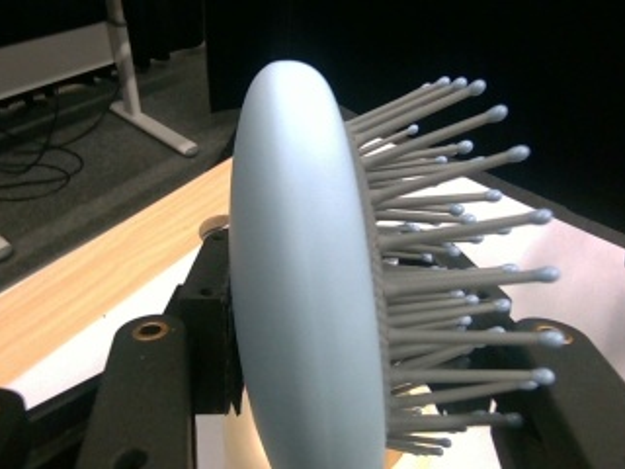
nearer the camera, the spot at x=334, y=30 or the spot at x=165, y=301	The spot at x=165, y=301.
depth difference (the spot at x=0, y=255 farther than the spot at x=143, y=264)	0.762 m.
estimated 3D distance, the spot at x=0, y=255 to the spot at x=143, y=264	1.057 m.
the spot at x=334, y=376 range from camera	0.056 m.
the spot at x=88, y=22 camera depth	1.462 m.
